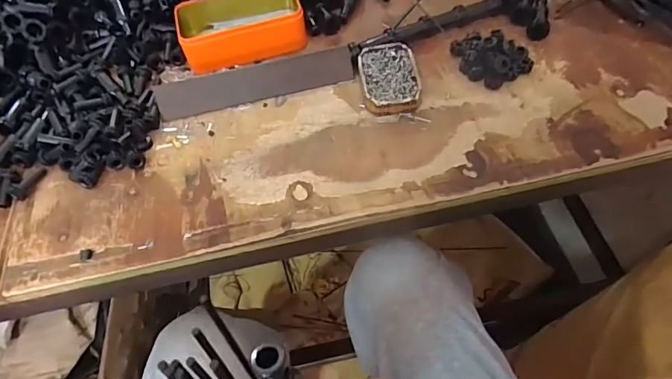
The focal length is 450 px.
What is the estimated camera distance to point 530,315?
1066 millimetres

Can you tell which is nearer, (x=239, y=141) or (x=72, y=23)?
(x=239, y=141)

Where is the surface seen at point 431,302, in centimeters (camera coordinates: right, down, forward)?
(9.1, 10.8, 42.6)

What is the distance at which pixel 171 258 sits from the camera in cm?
40.3

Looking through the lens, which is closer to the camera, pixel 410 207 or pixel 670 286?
pixel 410 207

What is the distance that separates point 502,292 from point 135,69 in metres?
0.921

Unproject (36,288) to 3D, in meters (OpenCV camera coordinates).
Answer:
(-0.266, 0.088, 0.396)

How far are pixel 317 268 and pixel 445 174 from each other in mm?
751

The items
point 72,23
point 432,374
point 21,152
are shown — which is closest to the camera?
point 432,374

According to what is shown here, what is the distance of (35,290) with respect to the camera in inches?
15.58

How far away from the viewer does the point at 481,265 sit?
1.062 meters

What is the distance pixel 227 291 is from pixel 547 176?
0.862m

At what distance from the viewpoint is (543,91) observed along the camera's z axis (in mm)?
470

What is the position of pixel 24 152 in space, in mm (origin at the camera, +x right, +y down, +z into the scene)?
(-318, -38, 456)

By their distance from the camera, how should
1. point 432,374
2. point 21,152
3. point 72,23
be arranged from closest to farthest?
point 432,374 < point 21,152 < point 72,23

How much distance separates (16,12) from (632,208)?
1006 mm

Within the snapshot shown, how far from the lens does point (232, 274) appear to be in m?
1.119

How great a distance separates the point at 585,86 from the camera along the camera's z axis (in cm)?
47.1

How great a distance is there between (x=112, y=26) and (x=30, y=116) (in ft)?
0.467

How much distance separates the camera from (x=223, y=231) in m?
0.415

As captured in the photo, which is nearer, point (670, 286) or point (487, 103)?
point (487, 103)

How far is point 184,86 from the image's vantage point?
0.499 m

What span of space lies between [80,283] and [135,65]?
26.6cm
